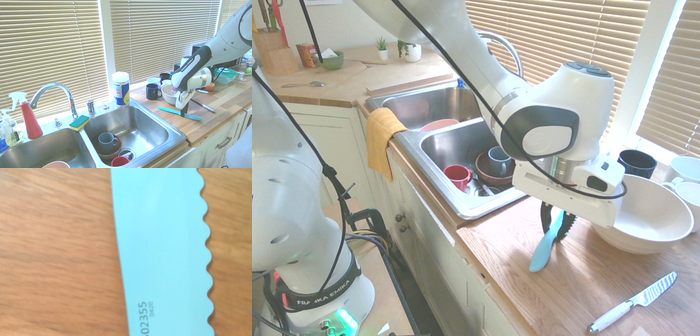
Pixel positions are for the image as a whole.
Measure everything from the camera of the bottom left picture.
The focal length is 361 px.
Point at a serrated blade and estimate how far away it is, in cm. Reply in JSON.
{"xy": [166, 263], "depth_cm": 14.2}
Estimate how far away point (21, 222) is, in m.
0.14
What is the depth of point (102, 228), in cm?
14.5
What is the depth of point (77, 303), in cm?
14.5
